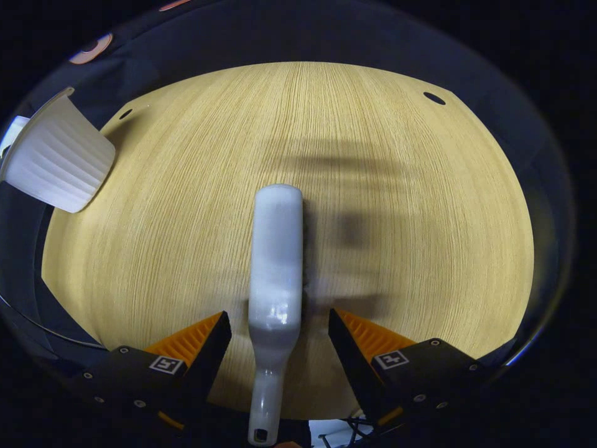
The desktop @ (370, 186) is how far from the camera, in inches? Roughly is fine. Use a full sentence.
The camera is separated from the desktop @ (370, 186) by 7 in.
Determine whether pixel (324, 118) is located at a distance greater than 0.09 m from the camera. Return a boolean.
true
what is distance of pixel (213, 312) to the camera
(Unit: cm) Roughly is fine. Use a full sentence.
Measured from the camera, pixel (213, 312) is 15 cm away.
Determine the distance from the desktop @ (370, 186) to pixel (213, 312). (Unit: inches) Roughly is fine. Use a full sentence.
The distance separating the desktop @ (370, 186) and pixel (213, 312) is roughly 8 in.
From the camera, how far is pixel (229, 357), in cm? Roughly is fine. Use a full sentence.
Pixel (229, 357) sits 13 cm from the camera.
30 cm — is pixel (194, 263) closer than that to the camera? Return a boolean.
true
